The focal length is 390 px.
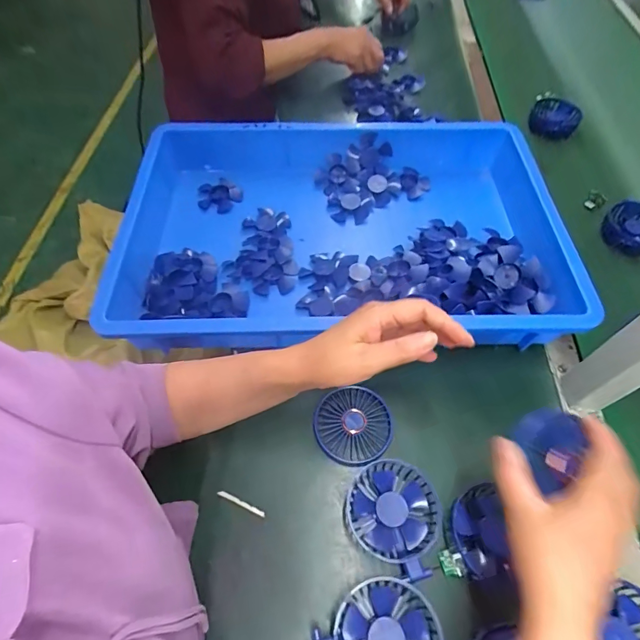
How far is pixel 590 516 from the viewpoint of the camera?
0.268 metres

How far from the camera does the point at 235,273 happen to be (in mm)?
528

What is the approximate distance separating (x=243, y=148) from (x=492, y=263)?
1.328 feet

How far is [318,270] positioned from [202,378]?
23.6 centimetres

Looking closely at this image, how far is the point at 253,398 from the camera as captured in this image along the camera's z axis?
14.40 inches

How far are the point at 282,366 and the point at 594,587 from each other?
0.256 meters

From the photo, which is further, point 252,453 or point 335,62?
point 335,62

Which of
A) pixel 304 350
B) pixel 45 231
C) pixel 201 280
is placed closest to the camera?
pixel 304 350

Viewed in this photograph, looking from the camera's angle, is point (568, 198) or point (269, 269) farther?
point (568, 198)

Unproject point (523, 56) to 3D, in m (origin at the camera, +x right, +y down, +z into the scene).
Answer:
(0.588, -0.762, 1.143)

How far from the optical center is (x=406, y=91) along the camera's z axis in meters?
0.774

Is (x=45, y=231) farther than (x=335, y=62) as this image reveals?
Yes

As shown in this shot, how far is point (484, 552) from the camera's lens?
363 millimetres

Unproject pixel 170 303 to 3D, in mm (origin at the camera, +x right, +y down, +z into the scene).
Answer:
(-188, -21, 495)

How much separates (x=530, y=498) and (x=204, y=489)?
0.304 m

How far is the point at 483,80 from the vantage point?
884 mm

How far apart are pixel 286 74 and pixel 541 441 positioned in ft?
2.391

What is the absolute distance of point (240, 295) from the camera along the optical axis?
1.657 feet

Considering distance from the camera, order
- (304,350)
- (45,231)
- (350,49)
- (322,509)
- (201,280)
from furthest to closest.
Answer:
(45,231) > (350,49) > (201,280) > (322,509) > (304,350)

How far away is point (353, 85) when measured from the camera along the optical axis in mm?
750

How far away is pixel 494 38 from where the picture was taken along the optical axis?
1.145m

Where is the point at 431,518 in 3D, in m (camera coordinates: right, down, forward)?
(0.109, 0.194, 0.385)

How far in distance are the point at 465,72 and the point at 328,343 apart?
0.775 m
